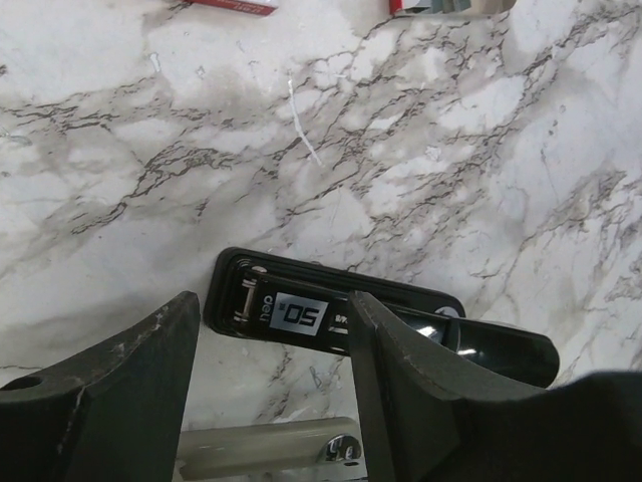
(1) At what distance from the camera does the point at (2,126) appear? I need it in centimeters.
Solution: Somewhere near 13.5 centimeters.
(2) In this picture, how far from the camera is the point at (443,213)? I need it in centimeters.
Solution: I'd say 24.9 centimeters.
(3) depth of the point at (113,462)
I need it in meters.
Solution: Around 0.073 meters.
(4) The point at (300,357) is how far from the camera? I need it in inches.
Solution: 8.2 inches from the camera.
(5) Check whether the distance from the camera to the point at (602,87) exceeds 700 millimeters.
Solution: nope
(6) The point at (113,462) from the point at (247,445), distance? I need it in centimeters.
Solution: Roughly 13.0 centimeters in a straight line.
